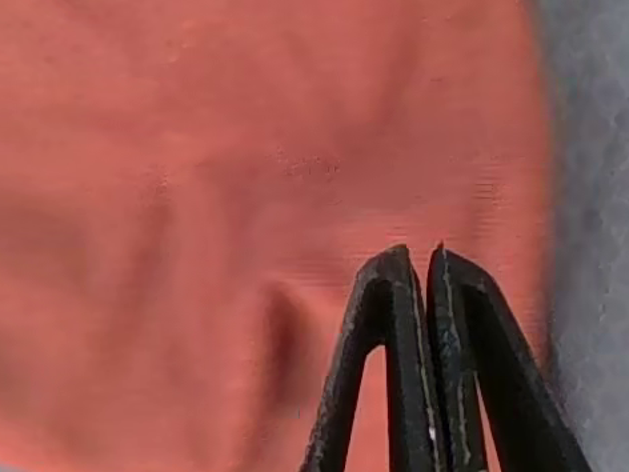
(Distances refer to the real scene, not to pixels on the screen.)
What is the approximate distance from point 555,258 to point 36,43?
0.153 m

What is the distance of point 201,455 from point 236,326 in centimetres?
3.9

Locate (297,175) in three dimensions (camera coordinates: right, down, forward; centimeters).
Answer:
(-0.4, -1.5, 22.6)

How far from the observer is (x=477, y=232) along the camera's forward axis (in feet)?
0.662

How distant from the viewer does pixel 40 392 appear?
0.253 metres

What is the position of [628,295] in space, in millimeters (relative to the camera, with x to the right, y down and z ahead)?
(77, 15, 208)

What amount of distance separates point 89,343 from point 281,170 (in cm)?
7.6

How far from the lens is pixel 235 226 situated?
232mm

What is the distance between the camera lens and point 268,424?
0.744 ft

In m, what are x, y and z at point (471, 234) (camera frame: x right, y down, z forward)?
(0.037, 0.000, 0.201)

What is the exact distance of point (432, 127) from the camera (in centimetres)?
20.7

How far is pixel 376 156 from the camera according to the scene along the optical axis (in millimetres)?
215

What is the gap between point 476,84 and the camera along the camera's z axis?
20.2 cm

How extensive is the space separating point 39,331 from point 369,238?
0.349 feet

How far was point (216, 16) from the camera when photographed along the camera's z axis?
225mm

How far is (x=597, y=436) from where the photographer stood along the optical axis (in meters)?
0.209

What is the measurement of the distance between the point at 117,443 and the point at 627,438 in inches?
5.49

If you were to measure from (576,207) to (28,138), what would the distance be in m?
0.154
